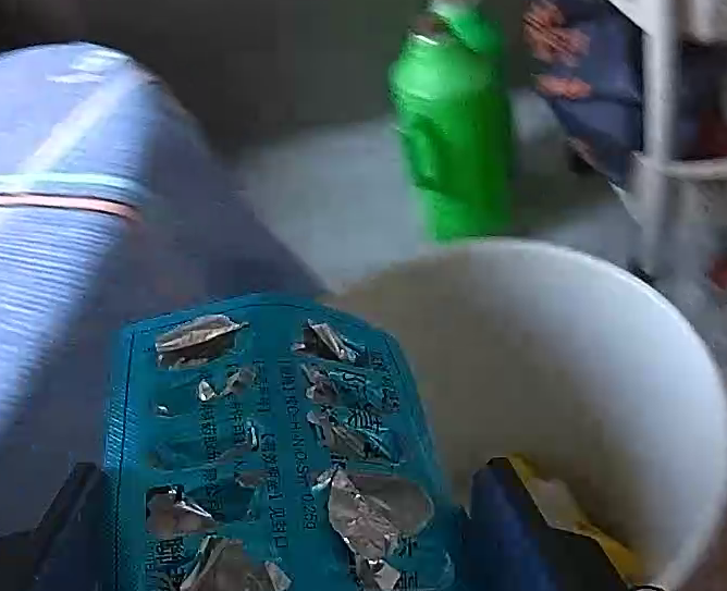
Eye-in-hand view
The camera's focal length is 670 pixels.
Q1. Out of the spot at pixel (276, 459) and the spot at pixel (364, 244), which one is the farther away? Answer in a sentence.
A1. The spot at pixel (364, 244) is farther.

Q2. i need the depth for the spot at pixel (535, 538)
Round it. Answer in a sentence.
A2. It's roughly 9 cm from the lens.

Q3. For this image, is the camera closer to the spot at pixel (382, 210) or not, when compared with the spot at pixel (682, 90)?
A3. Nope.

Q4. What depth does the camera see the spot at pixel (9, 115) at? Round it. Tell me briefly.
A4. Somewhere near 34 cm.

Q5. Are the camera and the spot at pixel (59, 135) separated by more than 60 cm?
A5. Nope.

